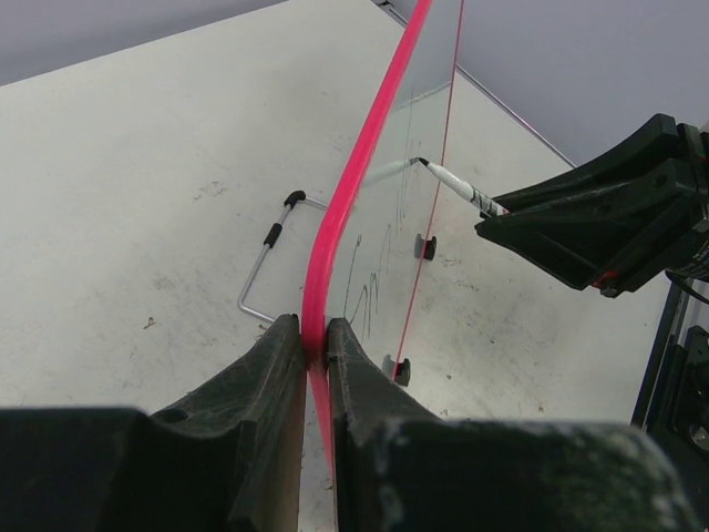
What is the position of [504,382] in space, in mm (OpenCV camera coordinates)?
(154, 120, 498)

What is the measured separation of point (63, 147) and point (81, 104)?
0.200 feet

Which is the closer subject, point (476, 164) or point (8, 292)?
point (8, 292)

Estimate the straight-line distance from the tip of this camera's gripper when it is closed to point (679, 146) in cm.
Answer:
24.9

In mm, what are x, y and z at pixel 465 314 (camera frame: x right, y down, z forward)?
(120, 52, 527)

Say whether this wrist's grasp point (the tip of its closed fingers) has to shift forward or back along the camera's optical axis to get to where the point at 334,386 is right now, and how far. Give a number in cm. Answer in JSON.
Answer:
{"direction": "back", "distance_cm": 6.0}

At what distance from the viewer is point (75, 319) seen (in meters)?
0.361

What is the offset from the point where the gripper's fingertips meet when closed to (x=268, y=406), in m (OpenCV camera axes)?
(-0.002, 0.004, -0.070)

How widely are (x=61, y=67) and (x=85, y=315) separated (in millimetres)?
329

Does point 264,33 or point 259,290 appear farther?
point 264,33

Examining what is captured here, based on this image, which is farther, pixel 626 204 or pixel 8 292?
pixel 8 292

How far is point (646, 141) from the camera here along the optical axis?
28.5cm

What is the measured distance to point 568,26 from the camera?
761mm

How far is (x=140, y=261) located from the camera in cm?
40.8

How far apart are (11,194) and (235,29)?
37.3 centimetres

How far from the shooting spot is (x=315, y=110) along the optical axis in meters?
0.606

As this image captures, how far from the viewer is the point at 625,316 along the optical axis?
24.96 inches

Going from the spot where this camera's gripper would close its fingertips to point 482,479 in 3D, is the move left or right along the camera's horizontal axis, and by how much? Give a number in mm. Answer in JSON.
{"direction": "right", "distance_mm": 21}

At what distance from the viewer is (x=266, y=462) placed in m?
0.068

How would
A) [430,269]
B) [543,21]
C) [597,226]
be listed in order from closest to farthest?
[597,226] → [430,269] → [543,21]

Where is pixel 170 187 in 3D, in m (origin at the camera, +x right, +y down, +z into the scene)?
(-0.180, -0.076, 0.460)

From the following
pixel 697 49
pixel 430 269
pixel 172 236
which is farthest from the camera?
pixel 697 49

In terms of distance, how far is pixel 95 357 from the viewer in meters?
0.353

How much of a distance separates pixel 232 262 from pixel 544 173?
0.517m

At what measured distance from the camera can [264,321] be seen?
1.396 feet

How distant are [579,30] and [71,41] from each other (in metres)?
0.716

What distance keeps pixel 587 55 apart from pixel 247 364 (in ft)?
2.784
